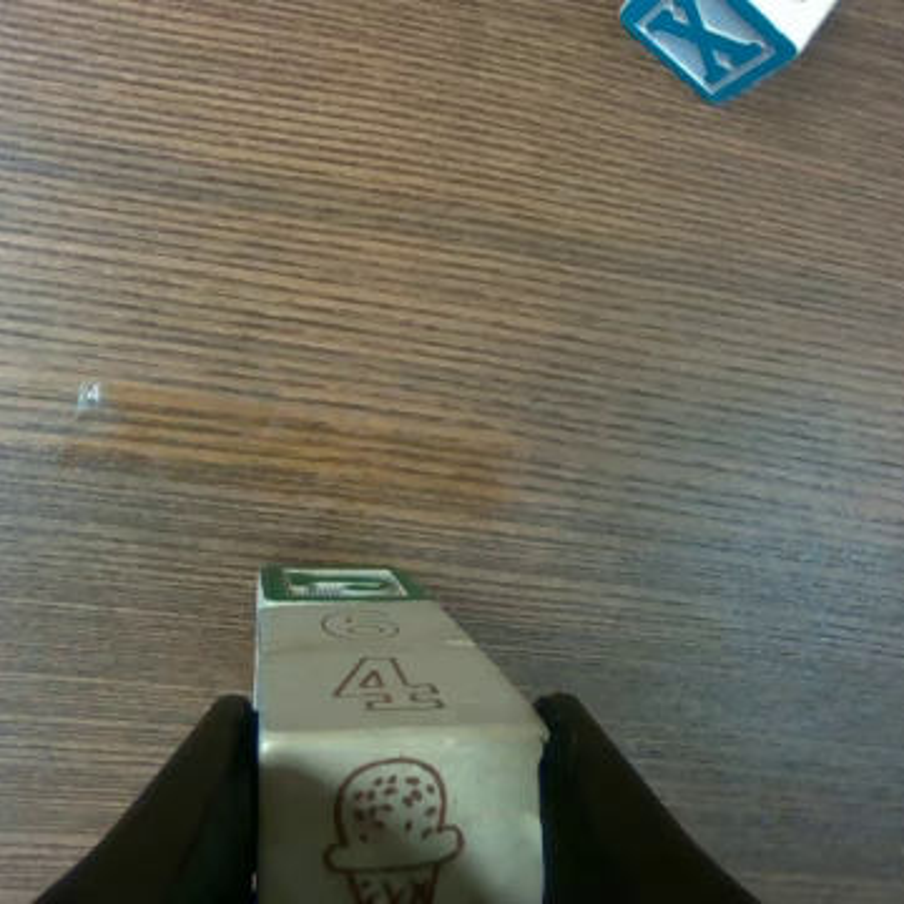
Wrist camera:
Measured from the fingertips, the tower @ (380,779) is 0.5 inches away.
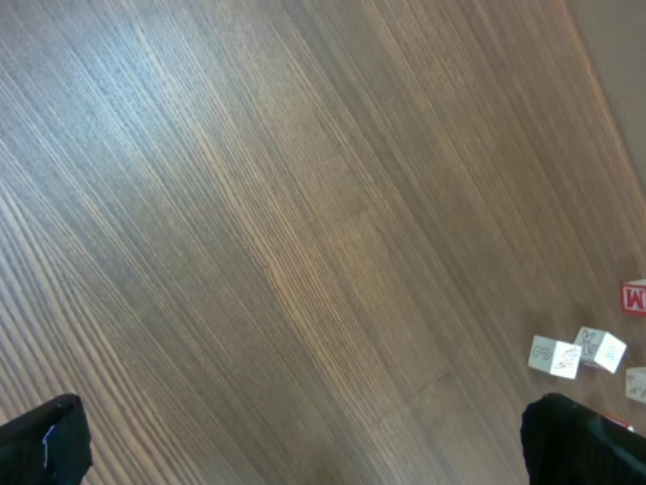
Measured from the fingertips, the loose letter cubes is 16.6 inches away.
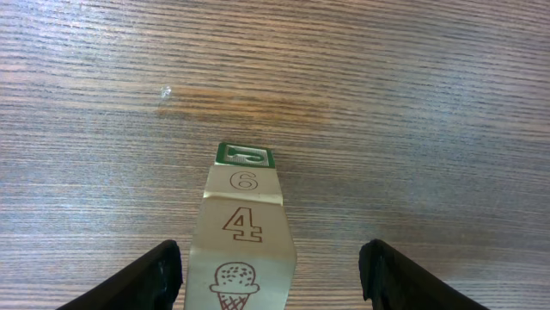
Measured from the fingertips, the green-marked cube @ (245,155) is 2.5 inches away.
